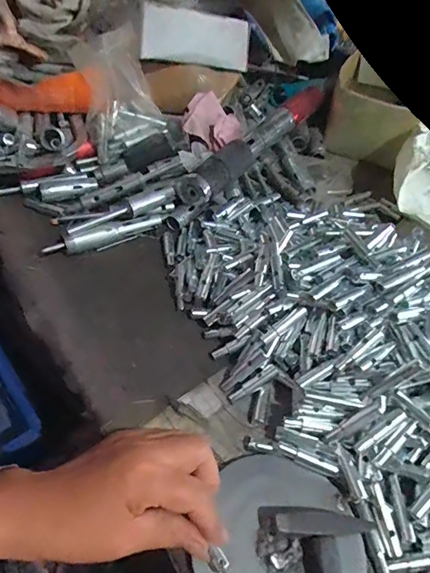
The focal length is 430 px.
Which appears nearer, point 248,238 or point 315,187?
point 248,238

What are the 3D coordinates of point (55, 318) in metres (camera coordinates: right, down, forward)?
(-0.152, 0.030, 0.413)

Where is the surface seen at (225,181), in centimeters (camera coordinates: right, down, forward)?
(1.2, -12.4, 51.5)

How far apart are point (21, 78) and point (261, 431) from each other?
44.9 cm

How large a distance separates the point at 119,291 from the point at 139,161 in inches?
7.62

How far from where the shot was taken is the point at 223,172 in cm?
50.9

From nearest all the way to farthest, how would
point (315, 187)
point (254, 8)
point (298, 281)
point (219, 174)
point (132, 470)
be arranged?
1. point (132, 470)
2. point (298, 281)
3. point (219, 174)
4. point (315, 187)
5. point (254, 8)

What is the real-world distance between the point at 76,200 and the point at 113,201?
45 millimetres

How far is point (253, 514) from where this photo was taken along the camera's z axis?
0.327 meters

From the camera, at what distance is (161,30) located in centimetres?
52.7

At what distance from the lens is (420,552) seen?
33.1 cm

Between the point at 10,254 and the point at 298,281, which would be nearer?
the point at 298,281

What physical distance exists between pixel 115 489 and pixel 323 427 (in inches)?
7.20

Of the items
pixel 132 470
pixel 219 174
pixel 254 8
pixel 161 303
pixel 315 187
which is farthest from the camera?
pixel 254 8

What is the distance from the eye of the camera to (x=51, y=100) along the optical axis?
513 millimetres

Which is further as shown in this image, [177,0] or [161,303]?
[177,0]

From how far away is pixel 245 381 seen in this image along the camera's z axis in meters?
0.397

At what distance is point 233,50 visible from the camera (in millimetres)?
604

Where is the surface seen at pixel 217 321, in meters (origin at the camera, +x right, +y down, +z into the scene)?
(0.002, 0.035, 0.432)

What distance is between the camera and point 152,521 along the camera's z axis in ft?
0.957

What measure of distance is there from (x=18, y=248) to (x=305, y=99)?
44.1 centimetres

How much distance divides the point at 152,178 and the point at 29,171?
14.2cm

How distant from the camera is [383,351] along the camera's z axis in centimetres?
38.2
